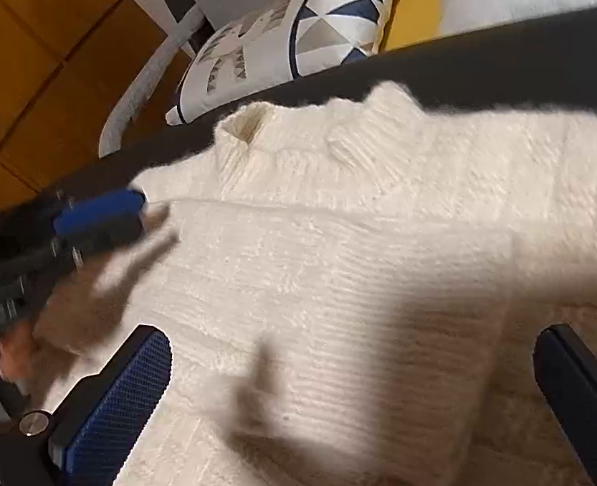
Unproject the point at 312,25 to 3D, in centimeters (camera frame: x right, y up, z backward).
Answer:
(1.5, 33.5, -62.1)

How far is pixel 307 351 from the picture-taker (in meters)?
0.163

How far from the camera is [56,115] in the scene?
3.980 ft

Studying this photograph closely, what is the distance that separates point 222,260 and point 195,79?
70.5cm

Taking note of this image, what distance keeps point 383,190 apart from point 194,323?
112 mm

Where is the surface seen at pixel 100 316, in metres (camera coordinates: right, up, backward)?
(-0.138, -0.052, -0.281)

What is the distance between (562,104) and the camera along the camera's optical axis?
0.165 m

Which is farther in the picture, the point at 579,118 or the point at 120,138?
the point at 120,138

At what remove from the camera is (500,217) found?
148 mm

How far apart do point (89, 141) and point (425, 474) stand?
145.0cm

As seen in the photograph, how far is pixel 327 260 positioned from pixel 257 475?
94 millimetres

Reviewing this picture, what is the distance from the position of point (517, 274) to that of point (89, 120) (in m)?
1.462

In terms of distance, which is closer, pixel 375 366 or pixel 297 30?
pixel 375 366

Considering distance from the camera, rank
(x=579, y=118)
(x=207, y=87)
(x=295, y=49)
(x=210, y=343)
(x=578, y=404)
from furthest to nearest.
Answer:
(x=207, y=87), (x=295, y=49), (x=210, y=343), (x=579, y=118), (x=578, y=404)

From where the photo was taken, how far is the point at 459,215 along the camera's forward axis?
16.1 centimetres

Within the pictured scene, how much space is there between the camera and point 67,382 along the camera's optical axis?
0.930 feet

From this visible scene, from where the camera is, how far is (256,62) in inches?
27.18

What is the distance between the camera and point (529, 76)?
0.610ft

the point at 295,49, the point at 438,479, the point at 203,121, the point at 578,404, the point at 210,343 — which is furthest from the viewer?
the point at 295,49

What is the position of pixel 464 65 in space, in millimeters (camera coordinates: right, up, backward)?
(93, 100, -221)

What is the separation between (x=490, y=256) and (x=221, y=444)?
13.5cm

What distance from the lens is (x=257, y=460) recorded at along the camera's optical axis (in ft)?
0.523

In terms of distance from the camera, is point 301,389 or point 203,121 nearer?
point 301,389
